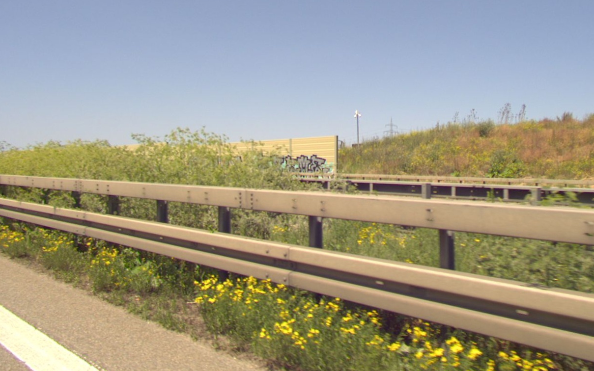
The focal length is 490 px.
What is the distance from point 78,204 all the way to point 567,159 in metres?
26.6

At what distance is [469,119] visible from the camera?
37049mm

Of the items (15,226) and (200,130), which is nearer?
(200,130)

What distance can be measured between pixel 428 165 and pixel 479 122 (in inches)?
222

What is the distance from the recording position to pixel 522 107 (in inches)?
1408

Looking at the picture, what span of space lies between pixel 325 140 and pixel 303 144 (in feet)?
7.72

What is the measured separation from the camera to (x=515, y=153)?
30.2 m

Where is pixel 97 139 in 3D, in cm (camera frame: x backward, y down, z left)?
(-1091, -99, 423)

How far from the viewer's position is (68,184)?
7.75m

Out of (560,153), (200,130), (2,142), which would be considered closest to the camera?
(200,130)

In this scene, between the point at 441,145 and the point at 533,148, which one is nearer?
the point at 533,148

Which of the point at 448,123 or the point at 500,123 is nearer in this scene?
the point at 500,123

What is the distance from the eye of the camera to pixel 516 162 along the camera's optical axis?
2888cm

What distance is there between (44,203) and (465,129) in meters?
33.2

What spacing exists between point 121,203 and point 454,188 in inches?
231

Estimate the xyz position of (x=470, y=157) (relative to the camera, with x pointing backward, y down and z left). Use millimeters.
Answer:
(-31468, -1772, -11559)

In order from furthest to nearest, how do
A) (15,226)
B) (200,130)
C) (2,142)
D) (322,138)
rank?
1. (322,138)
2. (2,142)
3. (15,226)
4. (200,130)

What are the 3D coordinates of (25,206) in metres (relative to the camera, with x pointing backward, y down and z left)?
(-8.46, 0.31, 4.37)

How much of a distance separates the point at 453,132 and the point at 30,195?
32.8 m

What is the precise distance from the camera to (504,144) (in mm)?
31661

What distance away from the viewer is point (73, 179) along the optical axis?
25.2 feet

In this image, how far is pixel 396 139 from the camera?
4087cm

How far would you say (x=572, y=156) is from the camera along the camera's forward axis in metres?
27.1
